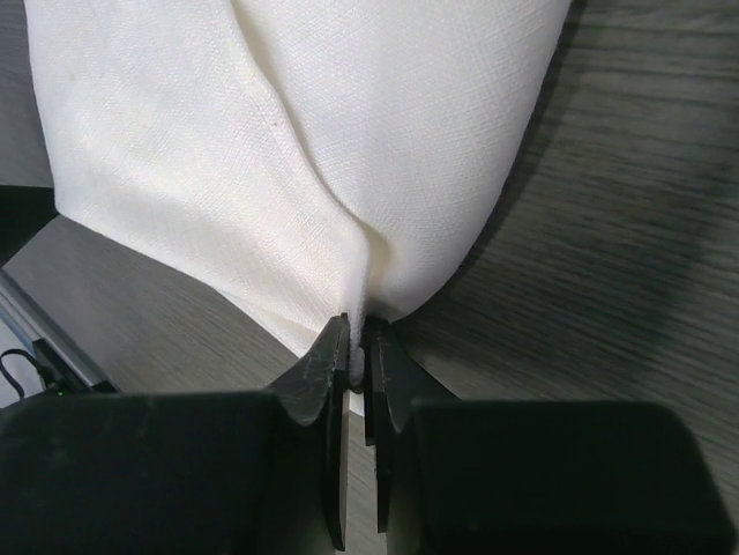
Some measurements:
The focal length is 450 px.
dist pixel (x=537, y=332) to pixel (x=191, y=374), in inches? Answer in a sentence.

The distance separating pixel (x=537, y=332) and pixel (x=191, y=374) is roughly 8.5 inches.

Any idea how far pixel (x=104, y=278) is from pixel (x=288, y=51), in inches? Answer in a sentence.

Pixel (x=104, y=278) and pixel (x=288, y=51) sit about 9.9 inches from each other.

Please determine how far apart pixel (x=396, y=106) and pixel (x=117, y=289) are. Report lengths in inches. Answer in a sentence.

The vector from pixel (x=396, y=106) to pixel (x=117, y=289) has a length of 10.4 inches.

